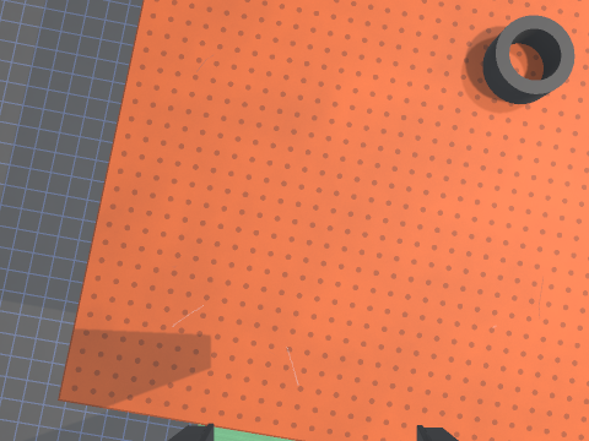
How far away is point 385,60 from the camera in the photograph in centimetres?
25.9

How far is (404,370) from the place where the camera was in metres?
0.25

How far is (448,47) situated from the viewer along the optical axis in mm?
257

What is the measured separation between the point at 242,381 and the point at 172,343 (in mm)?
49

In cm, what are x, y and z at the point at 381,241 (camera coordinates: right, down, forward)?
(5.5, 1.4, 25.4)

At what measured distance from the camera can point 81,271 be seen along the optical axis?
113.2 centimetres

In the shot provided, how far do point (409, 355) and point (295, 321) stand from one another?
7.4cm

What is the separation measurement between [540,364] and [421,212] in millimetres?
122

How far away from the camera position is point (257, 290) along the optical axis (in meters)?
0.26

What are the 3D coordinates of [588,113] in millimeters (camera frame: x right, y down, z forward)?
(191, -70, 251)

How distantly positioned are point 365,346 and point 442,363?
0.05 m

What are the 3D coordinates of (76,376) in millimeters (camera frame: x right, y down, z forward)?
(-131, 95, 258)

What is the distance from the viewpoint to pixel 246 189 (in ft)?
0.85

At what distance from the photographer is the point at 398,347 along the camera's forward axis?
9.85 inches

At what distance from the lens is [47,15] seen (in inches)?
45.94

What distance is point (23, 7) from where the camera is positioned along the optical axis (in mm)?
1171
